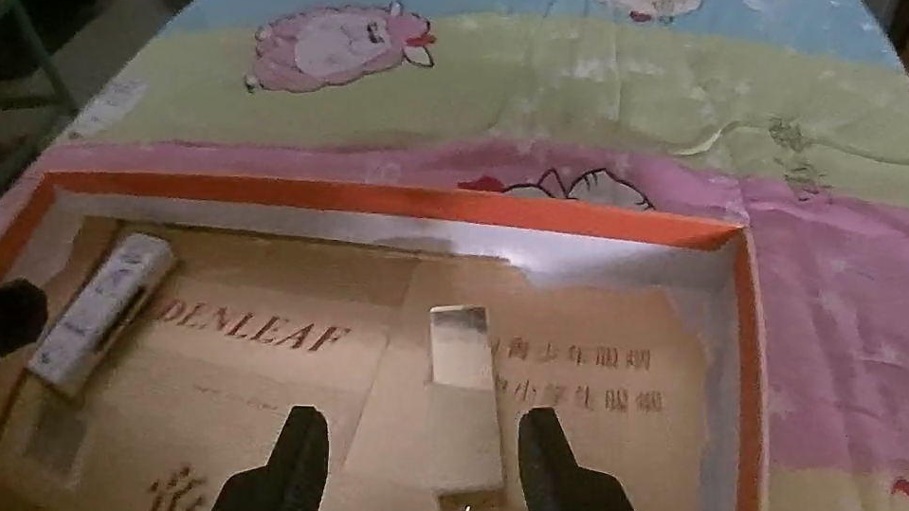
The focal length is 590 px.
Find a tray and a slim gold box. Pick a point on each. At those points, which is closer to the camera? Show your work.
Tray: at (401, 196), depth ≈ 19.7 cm
Slim gold box: at (463, 410), depth ≈ 15.6 cm
Comparison: 15.6 < 19.7
Closer: slim gold box
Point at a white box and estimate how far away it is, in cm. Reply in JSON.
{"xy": [107, 310], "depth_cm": 20.4}
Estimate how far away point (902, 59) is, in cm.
69.5
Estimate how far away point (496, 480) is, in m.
0.141
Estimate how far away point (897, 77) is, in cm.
26.4
